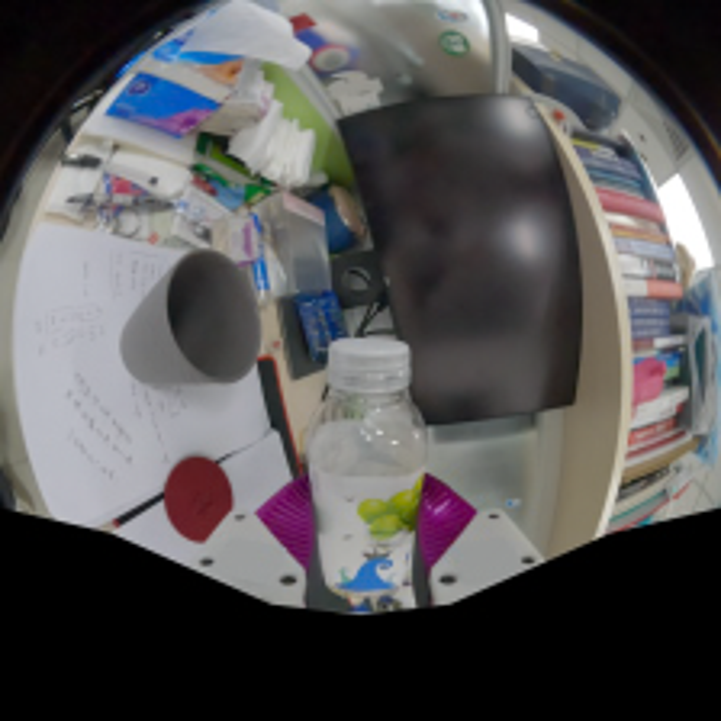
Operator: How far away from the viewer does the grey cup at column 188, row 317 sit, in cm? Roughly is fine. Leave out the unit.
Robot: 20
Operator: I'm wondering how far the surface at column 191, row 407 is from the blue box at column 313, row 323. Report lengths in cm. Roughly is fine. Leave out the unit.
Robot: 25
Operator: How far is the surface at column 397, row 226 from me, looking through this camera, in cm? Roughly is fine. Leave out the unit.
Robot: 38
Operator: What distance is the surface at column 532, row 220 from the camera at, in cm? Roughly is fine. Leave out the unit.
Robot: 32
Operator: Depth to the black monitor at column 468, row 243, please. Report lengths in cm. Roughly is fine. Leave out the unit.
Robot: 37
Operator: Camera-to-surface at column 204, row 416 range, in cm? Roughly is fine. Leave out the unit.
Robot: 24
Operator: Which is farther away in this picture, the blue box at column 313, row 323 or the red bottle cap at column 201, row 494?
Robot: blue box
